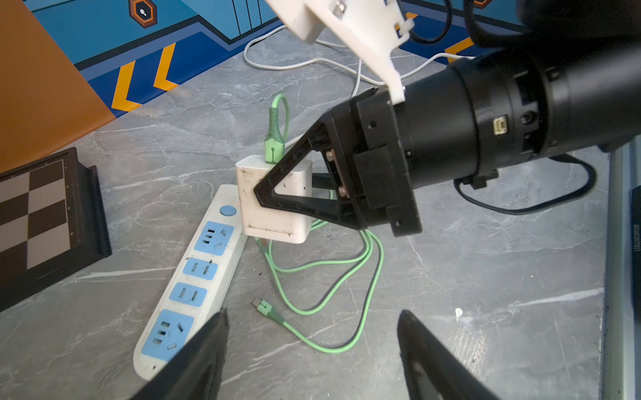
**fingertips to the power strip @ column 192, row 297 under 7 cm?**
No

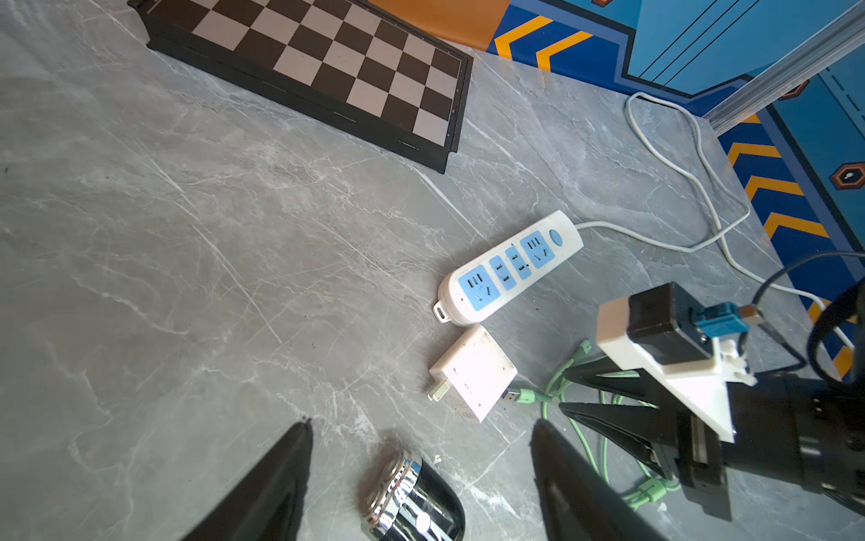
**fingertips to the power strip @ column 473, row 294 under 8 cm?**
No

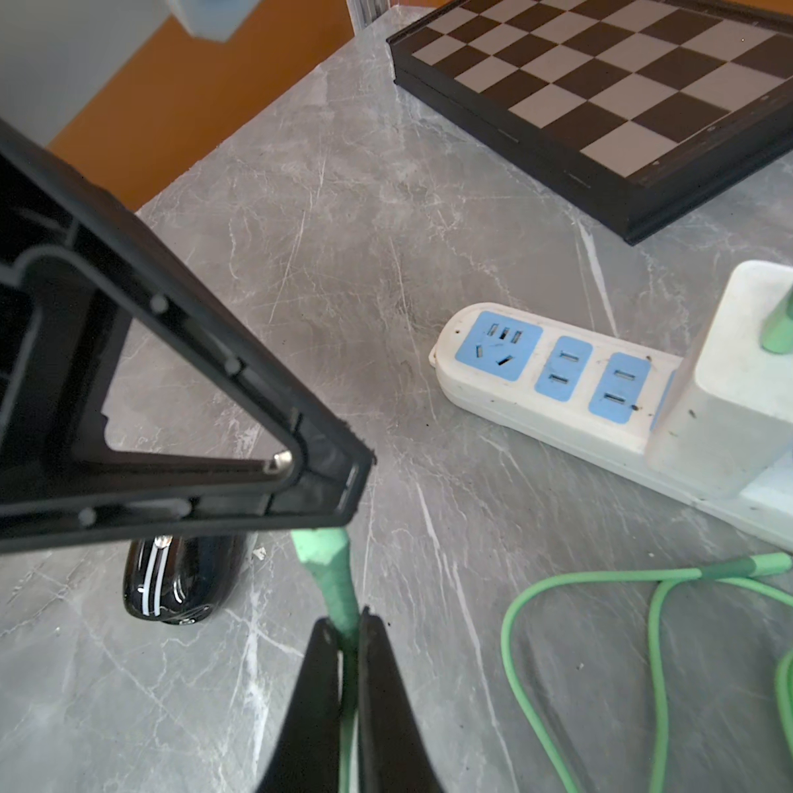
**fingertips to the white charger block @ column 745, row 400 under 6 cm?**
No

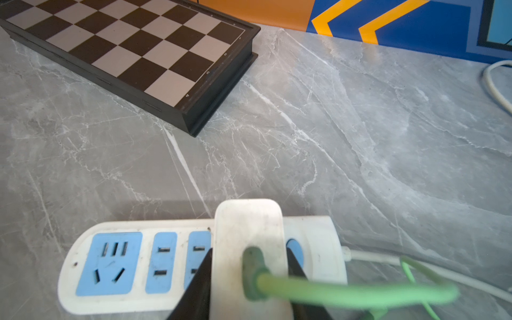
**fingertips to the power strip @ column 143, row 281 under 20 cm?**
Yes

